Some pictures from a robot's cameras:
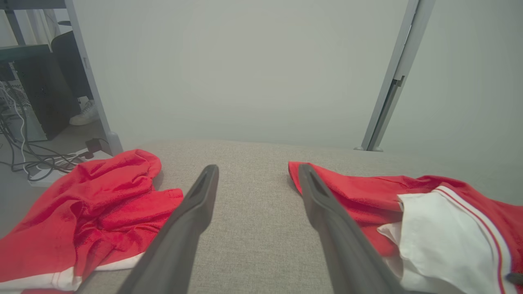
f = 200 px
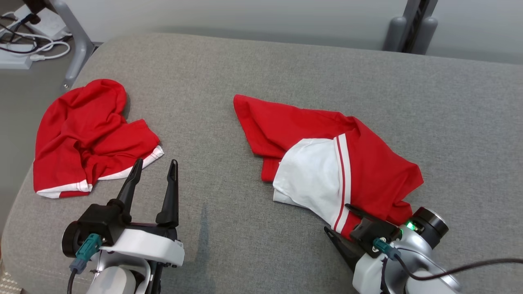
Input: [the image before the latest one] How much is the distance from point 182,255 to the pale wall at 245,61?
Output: Roughly 653mm.
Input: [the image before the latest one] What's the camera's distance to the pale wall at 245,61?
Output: Roughly 629mm.
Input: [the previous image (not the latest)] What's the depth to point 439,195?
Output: Roughly 230mm.
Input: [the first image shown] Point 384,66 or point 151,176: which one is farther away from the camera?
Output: Point 384,66.
